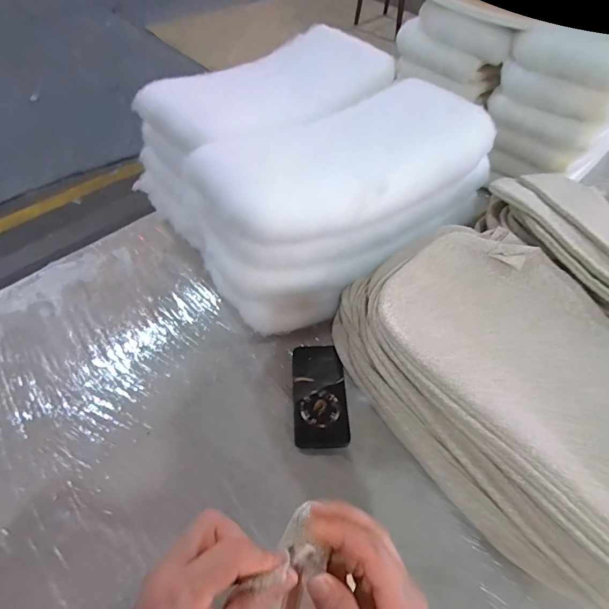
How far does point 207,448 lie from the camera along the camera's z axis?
0.590m

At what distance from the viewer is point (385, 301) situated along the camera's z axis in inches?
20.64

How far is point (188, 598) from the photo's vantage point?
9.99 inches

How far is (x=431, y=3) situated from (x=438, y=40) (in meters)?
0.067

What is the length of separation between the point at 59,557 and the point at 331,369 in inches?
16.74

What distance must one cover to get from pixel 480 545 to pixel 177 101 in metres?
0.773

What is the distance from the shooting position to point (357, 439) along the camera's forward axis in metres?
0.600

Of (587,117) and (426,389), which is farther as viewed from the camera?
(587,117)

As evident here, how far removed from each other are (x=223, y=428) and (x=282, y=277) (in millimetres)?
237

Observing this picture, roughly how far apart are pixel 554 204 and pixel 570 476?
40.0cm

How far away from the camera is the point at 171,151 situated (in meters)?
0.728

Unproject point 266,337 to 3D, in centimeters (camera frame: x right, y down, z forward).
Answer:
(-6.3, 5.5, 68.9)

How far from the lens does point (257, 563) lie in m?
0.284

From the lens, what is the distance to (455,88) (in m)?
0.863

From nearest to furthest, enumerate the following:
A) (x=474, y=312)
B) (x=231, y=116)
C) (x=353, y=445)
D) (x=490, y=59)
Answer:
(x=474, y=312) → (x=353, y=445) → (x=231, y=116) → (x=490, y=59)

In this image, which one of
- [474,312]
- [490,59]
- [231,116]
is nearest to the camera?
[474,312]

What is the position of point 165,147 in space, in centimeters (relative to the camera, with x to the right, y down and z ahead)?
(-24.3, -27.5, 72.6)

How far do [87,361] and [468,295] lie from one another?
59.6cm

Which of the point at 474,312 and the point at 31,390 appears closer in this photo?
the point at 474,312

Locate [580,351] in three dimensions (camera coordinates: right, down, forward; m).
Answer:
(0.338, 0.057, 0.507)

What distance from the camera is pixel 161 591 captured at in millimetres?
260

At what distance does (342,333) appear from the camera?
2.152ft

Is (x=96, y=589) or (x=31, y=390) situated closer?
(x=96, y=589)
